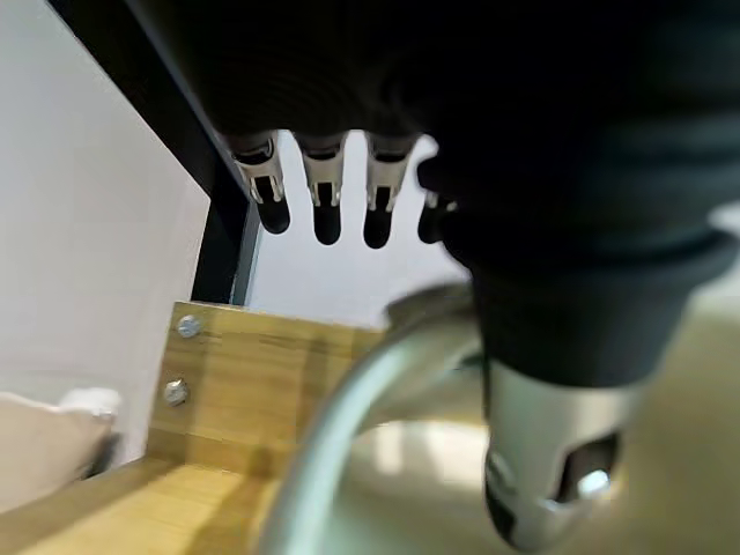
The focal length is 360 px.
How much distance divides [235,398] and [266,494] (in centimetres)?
3.5

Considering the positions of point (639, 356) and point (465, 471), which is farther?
point (465, 471)

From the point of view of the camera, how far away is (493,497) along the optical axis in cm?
10.0

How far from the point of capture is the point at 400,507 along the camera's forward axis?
11.8 centimetres

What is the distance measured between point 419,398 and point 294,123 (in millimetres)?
100

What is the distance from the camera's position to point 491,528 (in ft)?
0.374

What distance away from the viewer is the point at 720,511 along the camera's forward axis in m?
0.115

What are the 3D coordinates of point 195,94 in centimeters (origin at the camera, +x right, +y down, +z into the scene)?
(-3.8, -4.3, 7.6)

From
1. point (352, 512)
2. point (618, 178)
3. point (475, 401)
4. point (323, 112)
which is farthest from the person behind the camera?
point (475, 401)

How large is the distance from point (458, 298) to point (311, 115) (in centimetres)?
5.2

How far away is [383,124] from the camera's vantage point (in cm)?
6.9

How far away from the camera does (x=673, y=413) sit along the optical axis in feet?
0.443

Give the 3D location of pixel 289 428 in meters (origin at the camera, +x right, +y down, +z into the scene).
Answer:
(-0.031, 0.045, 0.128)

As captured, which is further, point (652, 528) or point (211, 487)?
point (211, 487)

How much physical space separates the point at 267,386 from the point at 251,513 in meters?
0.041

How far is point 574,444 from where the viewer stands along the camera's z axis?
0.262 feet

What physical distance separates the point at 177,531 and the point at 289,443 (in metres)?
0.040

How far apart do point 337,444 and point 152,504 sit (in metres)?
0.064

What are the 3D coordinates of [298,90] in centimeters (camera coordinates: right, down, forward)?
(-1.5, -4.0, 6.8)

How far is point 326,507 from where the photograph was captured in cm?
9.2

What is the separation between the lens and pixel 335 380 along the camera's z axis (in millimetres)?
131

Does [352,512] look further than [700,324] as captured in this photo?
No

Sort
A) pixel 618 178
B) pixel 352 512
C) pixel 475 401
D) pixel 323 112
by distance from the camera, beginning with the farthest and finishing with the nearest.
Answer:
1. pixel 475 401
2. pixel 352 512
3. pixel 323 112
4. pixel 618 178
